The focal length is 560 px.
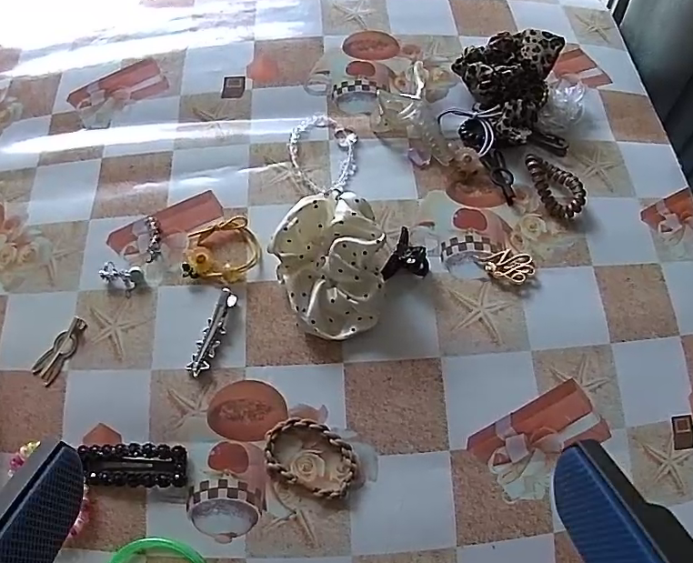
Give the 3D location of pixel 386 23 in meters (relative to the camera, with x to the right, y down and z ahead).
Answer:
(0.042, -0.255, 0.512)

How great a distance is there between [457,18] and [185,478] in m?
0.49

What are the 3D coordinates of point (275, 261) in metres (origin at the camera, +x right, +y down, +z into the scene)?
(-0.052, -0.015, 0.408)

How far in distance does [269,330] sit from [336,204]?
99mm

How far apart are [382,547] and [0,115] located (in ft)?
1.72

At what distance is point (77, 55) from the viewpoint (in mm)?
500

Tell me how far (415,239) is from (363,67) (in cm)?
18.3

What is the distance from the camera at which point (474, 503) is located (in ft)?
1.10

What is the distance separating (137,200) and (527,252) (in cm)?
31.2

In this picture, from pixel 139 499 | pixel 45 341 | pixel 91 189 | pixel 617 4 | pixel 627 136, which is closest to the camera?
pixel 139 499

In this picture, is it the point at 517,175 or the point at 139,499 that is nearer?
the point at 139,499

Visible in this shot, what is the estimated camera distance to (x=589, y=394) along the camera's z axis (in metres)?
0.37

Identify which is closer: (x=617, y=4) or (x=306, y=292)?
(x=306, y=292)

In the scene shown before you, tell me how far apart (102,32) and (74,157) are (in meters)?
0.17

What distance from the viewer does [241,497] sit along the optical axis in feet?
1.10

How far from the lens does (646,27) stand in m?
0.50

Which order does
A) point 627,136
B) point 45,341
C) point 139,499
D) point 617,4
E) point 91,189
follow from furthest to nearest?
point 617,4 > point 627,136 > point 91,189 > point 45,341 > point 139,499

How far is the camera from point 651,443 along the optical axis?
351mm

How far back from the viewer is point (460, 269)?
0.41 meters

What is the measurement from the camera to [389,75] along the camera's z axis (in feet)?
1.59

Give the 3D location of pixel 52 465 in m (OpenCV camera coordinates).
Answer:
(-0.059, 0.037, 0.097)

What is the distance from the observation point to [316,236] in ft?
1.24

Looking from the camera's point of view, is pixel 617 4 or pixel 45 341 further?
pixel 617 4
